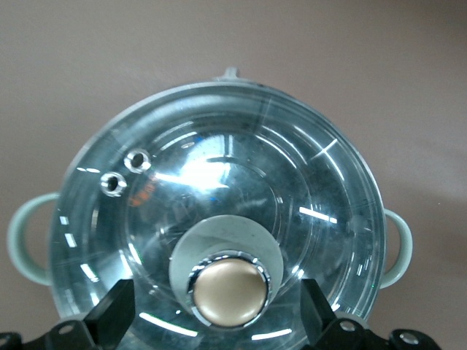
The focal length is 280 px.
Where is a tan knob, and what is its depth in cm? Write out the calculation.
Location: (228, 291)
Edge pixels: (198, 310), (260, 273)
Span in the image = √((260 - 198)² + (310 - 273)²) = 72 px
Real span ≈ 3.8 cm
Distance from the camera = focal length × real span / span in the image = 280 × 3.8 / 72 = 14.8 cm
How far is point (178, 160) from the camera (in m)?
0.221
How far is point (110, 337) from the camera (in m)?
0.122
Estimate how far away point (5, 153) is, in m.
0.309
